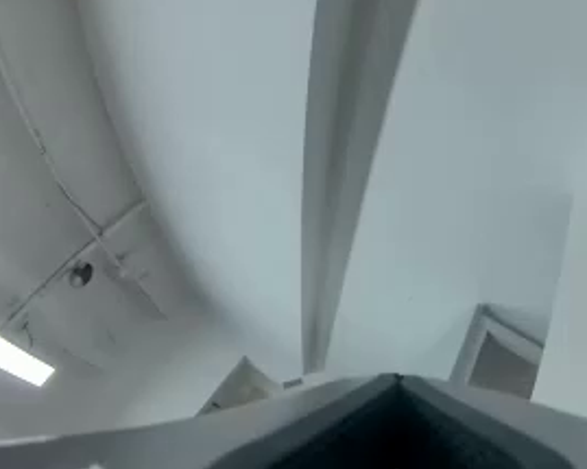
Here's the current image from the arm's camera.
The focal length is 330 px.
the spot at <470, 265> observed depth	0.96 meters
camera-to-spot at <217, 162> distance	1.35 meters
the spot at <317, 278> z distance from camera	1.65 meters
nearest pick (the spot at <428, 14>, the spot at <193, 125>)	the spot at <428, 14>
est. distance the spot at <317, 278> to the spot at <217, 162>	0.72 meters
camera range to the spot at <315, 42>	0.67 meters
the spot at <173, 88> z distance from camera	1.25 meters
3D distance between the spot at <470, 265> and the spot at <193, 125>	1.16 meters
